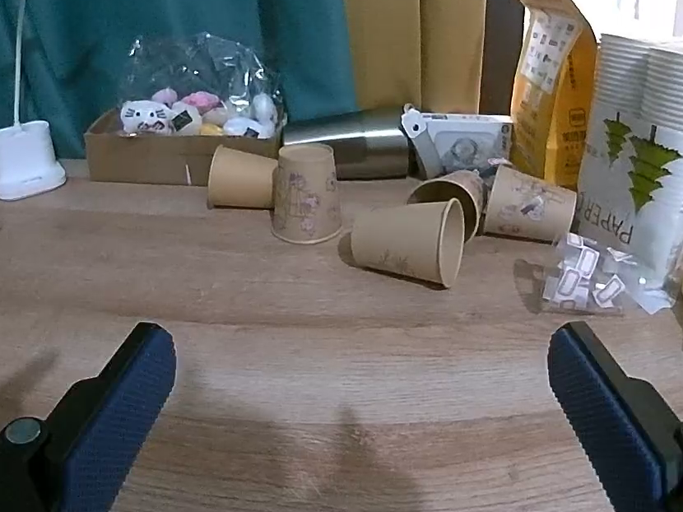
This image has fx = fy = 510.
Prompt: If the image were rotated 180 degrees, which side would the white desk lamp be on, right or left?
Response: Right

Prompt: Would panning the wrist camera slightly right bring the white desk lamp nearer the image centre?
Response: No

